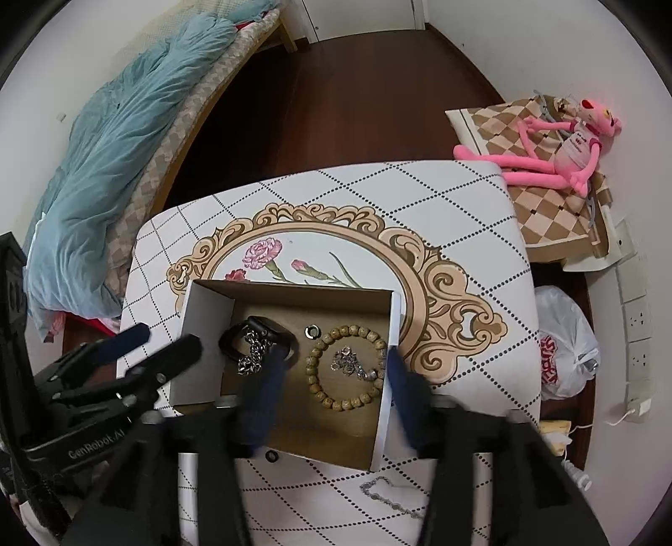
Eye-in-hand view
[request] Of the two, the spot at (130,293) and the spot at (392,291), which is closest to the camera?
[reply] For the spot at (130,293) versus the spot at (392,291), closer to the camera is the spot at (392,291).
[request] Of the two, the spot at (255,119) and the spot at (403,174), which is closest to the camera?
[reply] For the spot at (255,119) versus the spot at (403,174), closer to the camera is the spot at (403,174).
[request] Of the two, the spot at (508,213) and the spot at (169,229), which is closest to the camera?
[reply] For the spot at (508,213) versus the spot at (169,229), closer to the camera is the spot at (508,213).
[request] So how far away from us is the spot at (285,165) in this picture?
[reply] From where the picture was taken, the spot at (285,165) is about 36.8 inches away.
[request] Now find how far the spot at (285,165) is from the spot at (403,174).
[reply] The 3D distance between the spot at (403,174) and the spot at (285,165) comes to 31.4 inches.
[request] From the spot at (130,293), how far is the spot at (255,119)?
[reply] Between the spot at (130,293) and the spot at (255,119), the distance is 46.4 inches.
